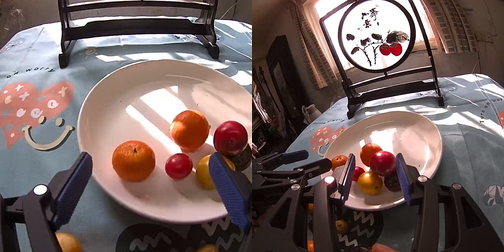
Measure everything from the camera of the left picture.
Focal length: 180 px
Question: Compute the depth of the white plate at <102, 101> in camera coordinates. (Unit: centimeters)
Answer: Maybe 24.8 cm.

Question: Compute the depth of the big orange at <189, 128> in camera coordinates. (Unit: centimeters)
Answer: Maybe 18.9 cm.

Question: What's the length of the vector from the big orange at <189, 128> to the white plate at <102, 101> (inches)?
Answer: They're about 5.0 in apart.

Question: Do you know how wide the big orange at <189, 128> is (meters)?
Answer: My estimate is 0.044 m.

